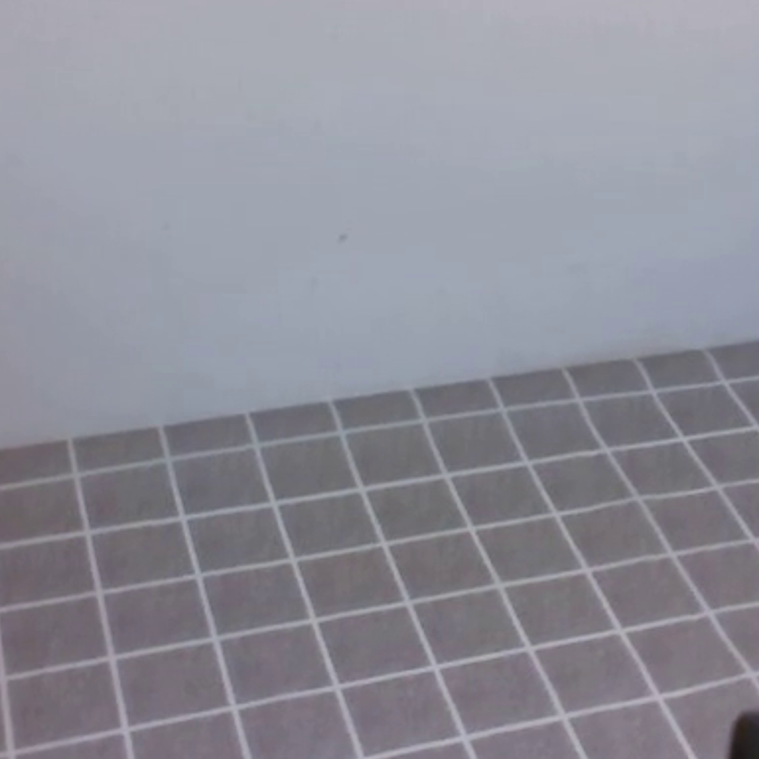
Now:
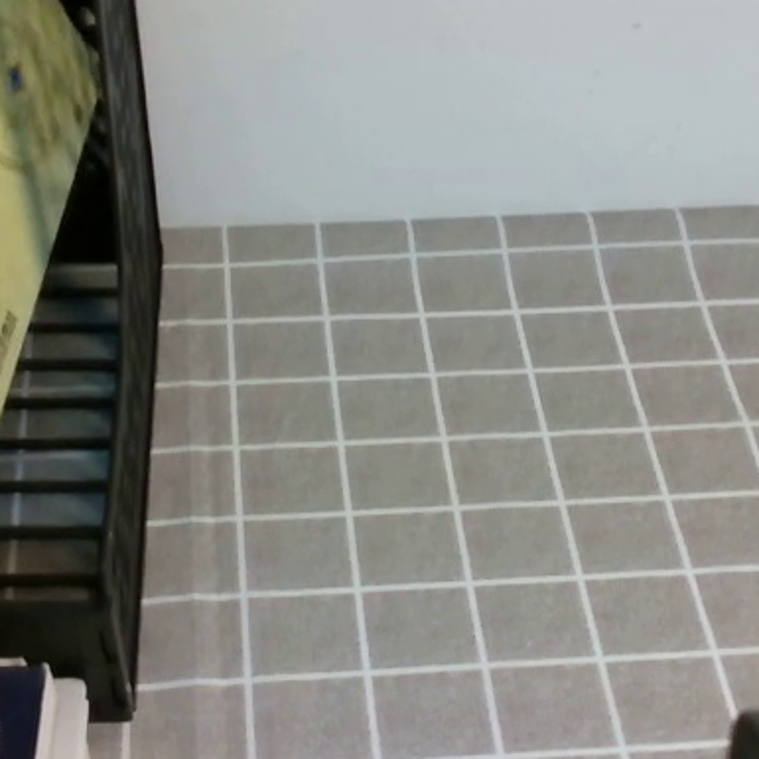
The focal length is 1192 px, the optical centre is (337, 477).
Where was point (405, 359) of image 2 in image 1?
[169, 564]
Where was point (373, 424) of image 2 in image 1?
[143, 634]
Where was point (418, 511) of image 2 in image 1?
[197, 717]
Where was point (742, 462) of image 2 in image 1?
[499, 623]
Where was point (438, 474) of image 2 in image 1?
[213, 675]
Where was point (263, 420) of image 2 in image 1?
[29, 646]
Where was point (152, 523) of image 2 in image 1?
out of view
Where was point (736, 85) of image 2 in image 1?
[443, 278]
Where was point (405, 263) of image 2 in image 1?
[161, 468]
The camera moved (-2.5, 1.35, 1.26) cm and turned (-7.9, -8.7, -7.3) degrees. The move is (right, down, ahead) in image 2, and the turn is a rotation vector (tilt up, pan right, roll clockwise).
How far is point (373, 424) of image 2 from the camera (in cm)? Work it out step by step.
Same point in image 1: (143, 634)
Lens distortion: small
Corrected for the turn = (143, 634) rotated by (7.9, 8.7, 7.3) degrees = (319, 454)
Shift in x = 319 - 373 = -54 px
Pixels from centre = 319 - 337 = -18 px
Depth = (focal length · move right - pixels from centre · move ahead) / shift = (1192 · (-2.5) - (-18) · 1.26) / (-54) = (-2980 - (-22.68)) / (-54) = -2957.32 / (-54) = 54.8 cm
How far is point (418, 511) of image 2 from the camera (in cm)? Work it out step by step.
Same point in image 1: (197, 717)
Lens distortion: small
Corrected for the turn = (197, 717) rotated by (7.9, 8.7, 7.3) degrees = (361, 541)
Shift in x = 361 - 418 = -57 px
Pixels from centre = 361 - 337 = 24 px
Depth = (focal length · move right - pixels from centre · move ahead) / shift = (1192 · (-2.5) - 24 · 1.26) / (-57) = (-2980 - 30.24) / (-57) = -3010.24 / (-57) = 52.8 cm
